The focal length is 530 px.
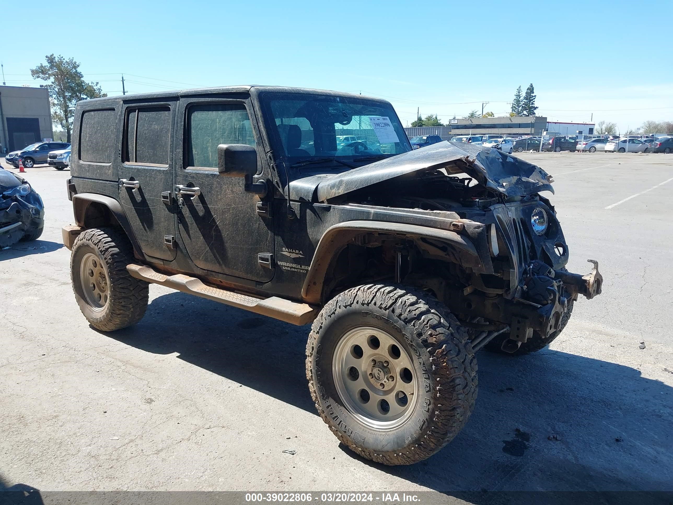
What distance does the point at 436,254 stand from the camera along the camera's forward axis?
10.2 ft

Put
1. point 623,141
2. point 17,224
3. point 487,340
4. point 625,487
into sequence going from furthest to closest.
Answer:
point 623,141, point 17,224, point 487,340, point 625,487

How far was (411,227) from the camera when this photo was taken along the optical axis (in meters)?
2.93

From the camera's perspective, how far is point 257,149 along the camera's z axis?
369cm

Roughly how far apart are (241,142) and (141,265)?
5.82 ft

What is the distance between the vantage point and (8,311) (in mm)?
5941

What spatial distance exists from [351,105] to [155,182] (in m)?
1.76

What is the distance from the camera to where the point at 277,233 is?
144 inches

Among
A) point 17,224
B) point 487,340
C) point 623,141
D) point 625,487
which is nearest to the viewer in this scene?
point 625,487

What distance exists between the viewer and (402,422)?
9.88 ft

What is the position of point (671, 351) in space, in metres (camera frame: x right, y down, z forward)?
(2.91, 0.86, 4.61)

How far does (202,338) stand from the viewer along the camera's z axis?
513 cm

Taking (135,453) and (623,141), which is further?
(623,141)

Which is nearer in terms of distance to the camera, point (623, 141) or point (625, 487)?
point (625, 487)

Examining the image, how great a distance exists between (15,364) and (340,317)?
124 inches

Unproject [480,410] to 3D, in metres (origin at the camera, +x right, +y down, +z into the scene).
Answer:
(1.01, 1.11, 3.73)

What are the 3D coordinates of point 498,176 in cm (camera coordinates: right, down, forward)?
(103, -48, 339)

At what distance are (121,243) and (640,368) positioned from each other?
4.69 metres

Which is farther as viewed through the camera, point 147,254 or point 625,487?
point 147,254

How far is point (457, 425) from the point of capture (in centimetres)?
282

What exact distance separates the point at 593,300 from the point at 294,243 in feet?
13.1

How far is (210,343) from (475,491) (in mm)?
2909

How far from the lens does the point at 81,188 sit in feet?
17.5
